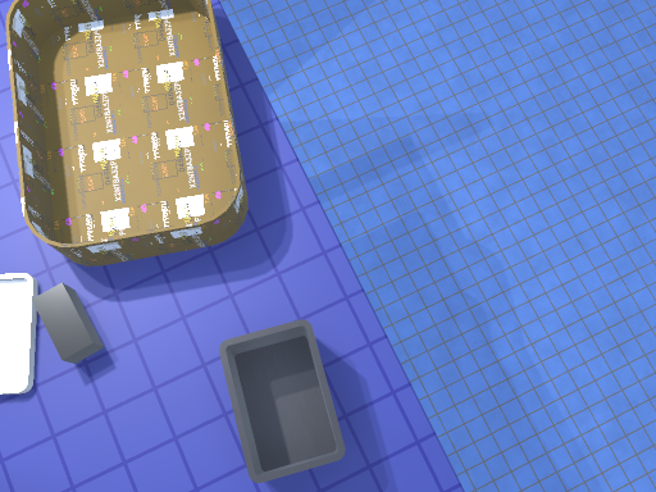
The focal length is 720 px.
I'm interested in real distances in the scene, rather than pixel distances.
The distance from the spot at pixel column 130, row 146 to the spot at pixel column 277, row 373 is 278 mm.
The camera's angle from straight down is 15 degrees.
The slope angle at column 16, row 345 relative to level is 0 degrees.
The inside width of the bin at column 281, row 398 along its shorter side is 71 mm.
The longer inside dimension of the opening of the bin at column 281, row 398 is 111 mm.
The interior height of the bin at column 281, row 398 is 68 mm.
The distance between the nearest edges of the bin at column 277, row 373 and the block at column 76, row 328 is 120 mm.
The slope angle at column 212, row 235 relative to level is 90 degrees.
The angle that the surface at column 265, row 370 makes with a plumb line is 90 degrees.
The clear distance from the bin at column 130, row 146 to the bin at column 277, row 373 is 106 mm.
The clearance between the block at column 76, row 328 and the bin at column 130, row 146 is 25 mm.
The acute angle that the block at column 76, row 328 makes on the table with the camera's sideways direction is 59 degrees.
